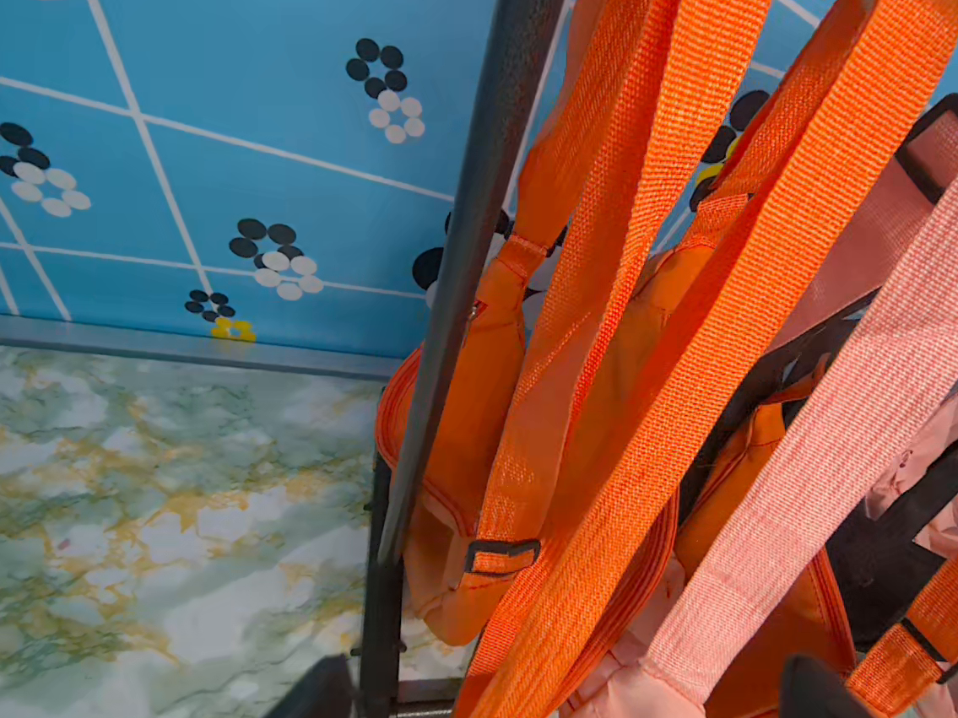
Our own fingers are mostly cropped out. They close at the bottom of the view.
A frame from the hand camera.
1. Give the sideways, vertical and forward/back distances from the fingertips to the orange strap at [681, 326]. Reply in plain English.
To get to the orange strap at [681, 326]: 4.0 cm right, 1.7 cm up and 10.4 cm forward.
